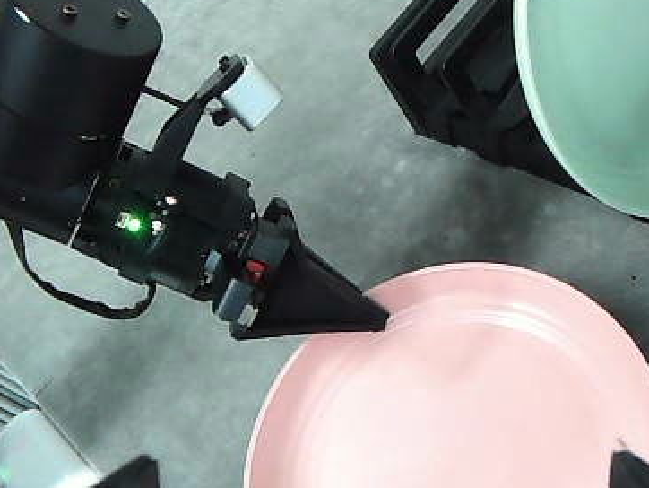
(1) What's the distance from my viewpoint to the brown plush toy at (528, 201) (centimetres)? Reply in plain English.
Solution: I can't see the brown plush toy here.
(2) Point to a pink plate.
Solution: (459, 470)
